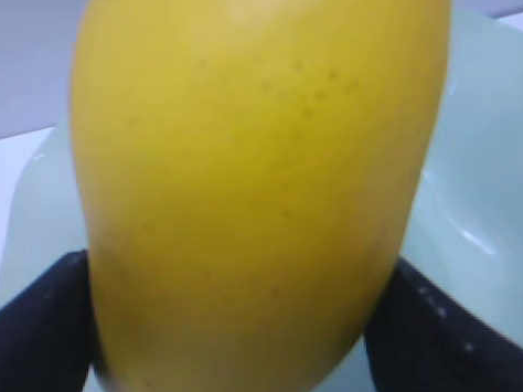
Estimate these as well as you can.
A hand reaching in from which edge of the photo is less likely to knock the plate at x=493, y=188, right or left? left
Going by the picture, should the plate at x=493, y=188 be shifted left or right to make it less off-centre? left
